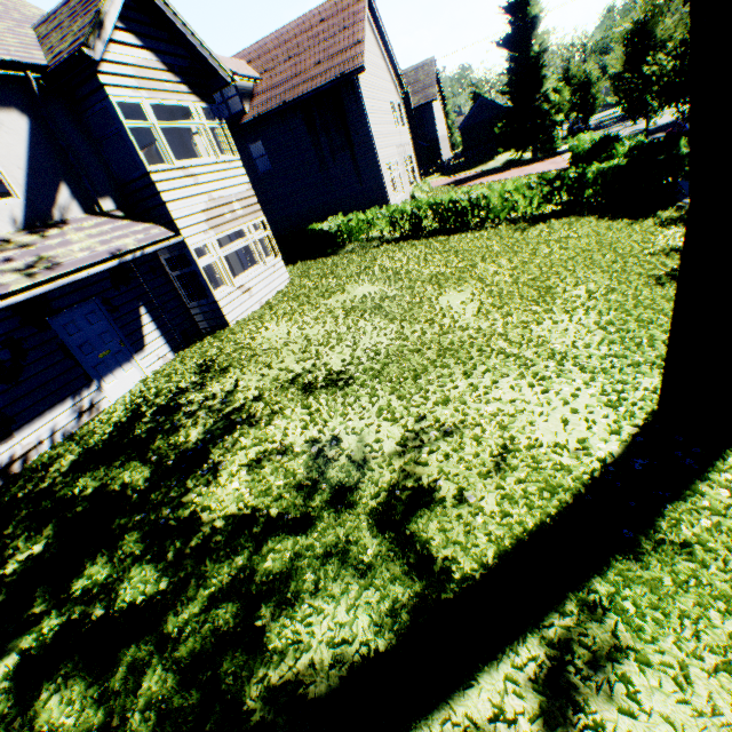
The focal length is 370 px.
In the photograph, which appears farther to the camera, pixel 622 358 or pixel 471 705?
pixel 622 358

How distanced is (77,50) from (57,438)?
26.4 feet

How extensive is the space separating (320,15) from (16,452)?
2511 cm

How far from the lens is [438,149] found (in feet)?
138

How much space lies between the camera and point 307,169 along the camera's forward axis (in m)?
20.5

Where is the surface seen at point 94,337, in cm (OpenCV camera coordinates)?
(-639, -66, 861)

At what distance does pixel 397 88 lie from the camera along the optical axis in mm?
25250

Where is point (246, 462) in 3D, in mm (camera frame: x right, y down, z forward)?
(-1822, 1473, 5578)

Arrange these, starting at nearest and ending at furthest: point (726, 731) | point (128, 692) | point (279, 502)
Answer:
1. point (726, 731)
2. point (128, 692)
3. point (279, 502)

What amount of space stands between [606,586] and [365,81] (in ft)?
74.4

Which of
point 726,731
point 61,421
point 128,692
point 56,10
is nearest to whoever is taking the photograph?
point 726,731

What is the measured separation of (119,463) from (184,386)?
2.48 m

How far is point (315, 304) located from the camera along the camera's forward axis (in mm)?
11445

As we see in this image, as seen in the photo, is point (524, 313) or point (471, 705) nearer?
point (471, 705)

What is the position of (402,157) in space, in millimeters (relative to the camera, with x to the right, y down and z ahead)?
(2366, -13705, 24031)

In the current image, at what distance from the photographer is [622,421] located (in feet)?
15.9

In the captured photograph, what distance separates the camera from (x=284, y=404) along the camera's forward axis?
670 centimetres

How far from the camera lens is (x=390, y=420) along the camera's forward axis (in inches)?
226

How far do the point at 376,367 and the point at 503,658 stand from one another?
503 cm

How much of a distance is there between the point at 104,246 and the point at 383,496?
8178 mm

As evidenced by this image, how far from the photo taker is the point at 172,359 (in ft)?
34.2

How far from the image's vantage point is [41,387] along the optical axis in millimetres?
7531

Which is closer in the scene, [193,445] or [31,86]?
[193,445]
